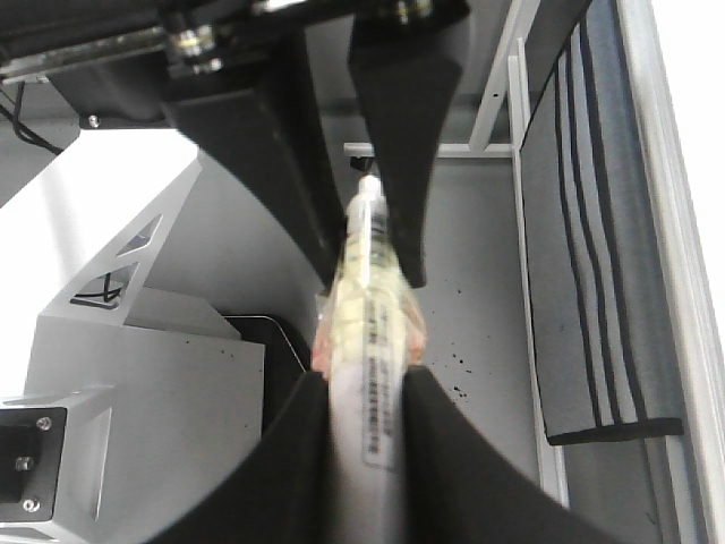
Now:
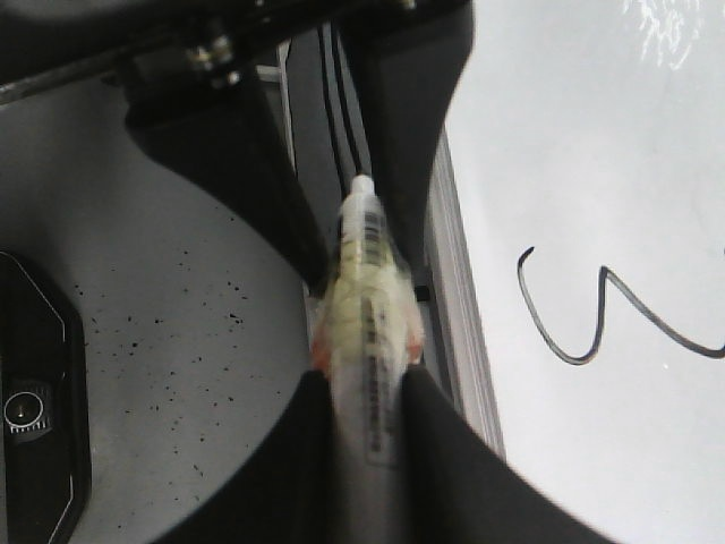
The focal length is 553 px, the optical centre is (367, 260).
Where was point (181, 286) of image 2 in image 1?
hidden
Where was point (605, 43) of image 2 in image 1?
out of view
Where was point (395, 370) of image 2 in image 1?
moved
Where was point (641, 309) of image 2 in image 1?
out of view
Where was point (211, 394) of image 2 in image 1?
hidden
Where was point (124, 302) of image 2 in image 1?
hidden
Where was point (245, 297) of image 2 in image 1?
[469, 370]
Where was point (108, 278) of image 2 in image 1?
hidden
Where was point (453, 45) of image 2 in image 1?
moved
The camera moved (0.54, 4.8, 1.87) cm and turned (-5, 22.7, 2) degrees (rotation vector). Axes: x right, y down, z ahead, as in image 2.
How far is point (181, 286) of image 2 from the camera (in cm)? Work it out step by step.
In image 1: hidden, so can't triangulate
Depth ~ 107.5 cm
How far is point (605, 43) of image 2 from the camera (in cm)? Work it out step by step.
In image 1: out of view, so can't triangulate
Depth ~ 28.3 cm
